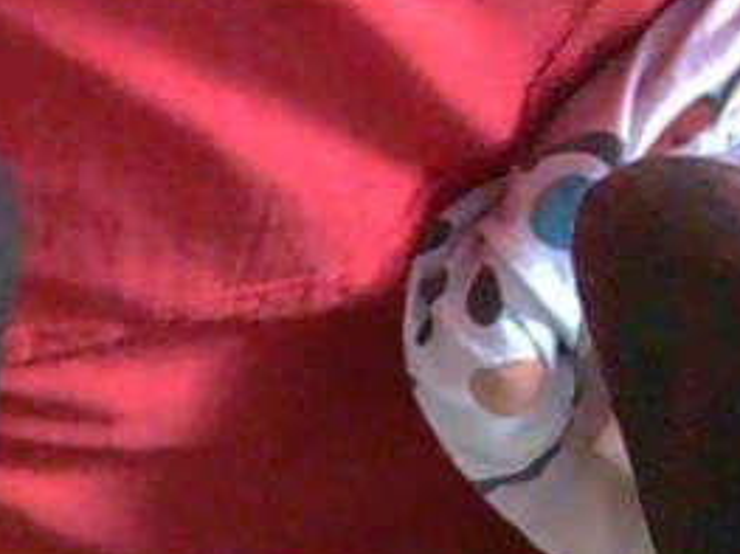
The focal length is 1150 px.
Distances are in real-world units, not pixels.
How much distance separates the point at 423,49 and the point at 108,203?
0.313 ft

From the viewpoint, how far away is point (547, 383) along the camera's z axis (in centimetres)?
40.6

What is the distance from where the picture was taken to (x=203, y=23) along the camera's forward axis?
0.243 metres

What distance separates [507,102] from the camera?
0.383 meters

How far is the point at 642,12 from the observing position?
0.410m

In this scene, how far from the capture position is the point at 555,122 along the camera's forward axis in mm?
412

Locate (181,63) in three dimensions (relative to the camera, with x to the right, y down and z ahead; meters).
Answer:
(-0.043, -0.048, 0.250)

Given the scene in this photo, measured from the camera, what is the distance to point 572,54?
39.1 centimetres

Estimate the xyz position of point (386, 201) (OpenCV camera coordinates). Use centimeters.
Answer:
(0.4, -2.5, 37.1)

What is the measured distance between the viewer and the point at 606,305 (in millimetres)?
104

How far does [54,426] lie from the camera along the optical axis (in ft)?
1.224

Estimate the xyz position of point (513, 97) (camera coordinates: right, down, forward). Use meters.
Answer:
(0.047, -0.061, 0.384)

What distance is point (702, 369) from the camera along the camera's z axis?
0.086 meters
